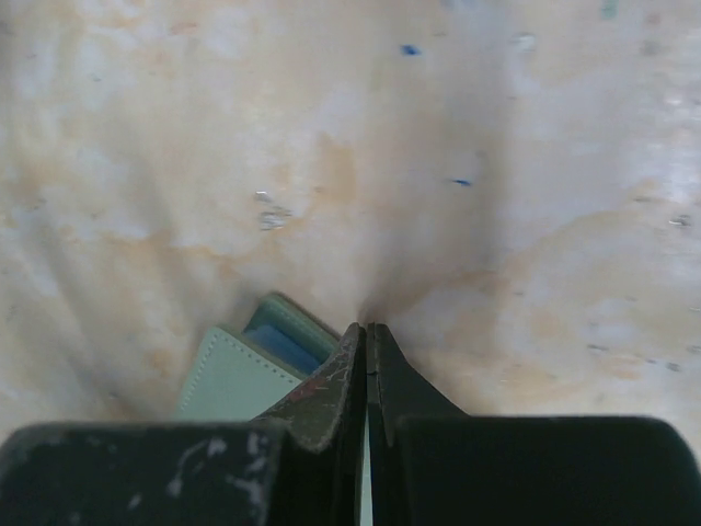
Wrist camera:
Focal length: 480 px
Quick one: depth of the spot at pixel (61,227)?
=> 17.7 cm.
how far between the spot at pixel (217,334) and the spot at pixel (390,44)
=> 10.8 cm.
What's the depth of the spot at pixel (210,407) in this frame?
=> 17.9 cm.
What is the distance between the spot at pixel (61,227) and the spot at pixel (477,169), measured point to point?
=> 14.9 cm.
